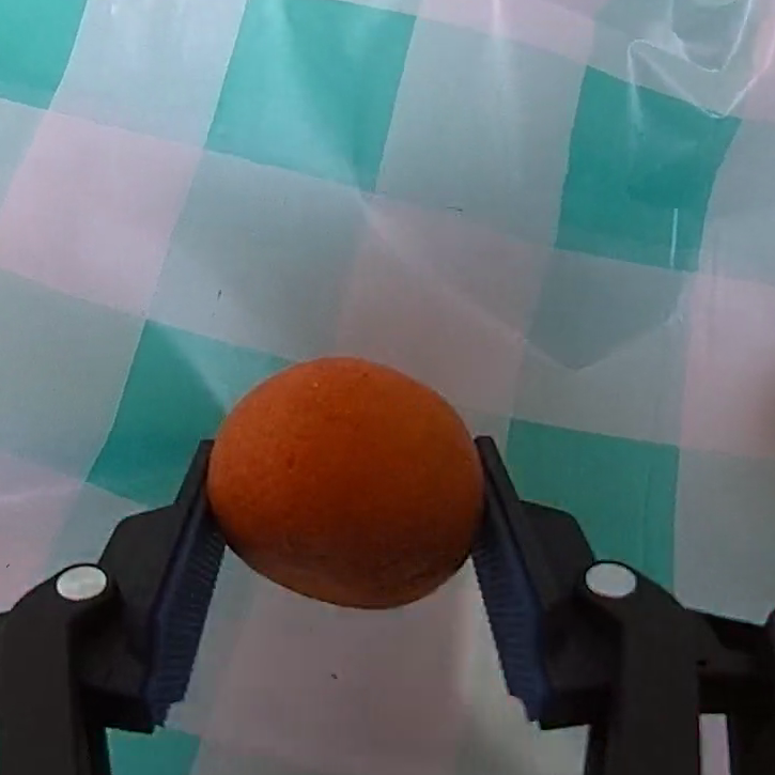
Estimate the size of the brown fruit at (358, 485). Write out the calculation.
Real size ≈ 4.3 cm
Opposite edges: (217, 438), (476, 524)
Size in pixels = sqrt((476 - 217)^2 + (524 - 438)^2) = 273 px
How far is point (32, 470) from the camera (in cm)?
16.0
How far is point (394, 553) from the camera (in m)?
0.092
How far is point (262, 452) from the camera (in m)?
0.093
